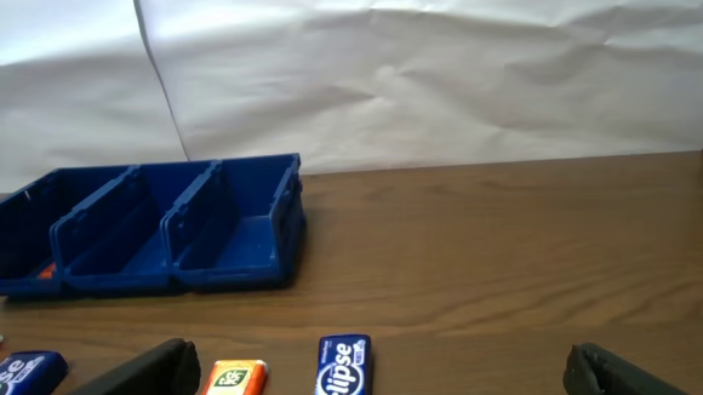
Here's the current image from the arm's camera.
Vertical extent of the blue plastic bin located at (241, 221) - 8.2 centimeters
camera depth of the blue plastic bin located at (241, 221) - 48.5 centimeters
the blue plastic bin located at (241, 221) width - 13.6 centimeters
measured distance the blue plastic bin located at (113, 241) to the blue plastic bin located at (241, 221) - 13.3 centimeters
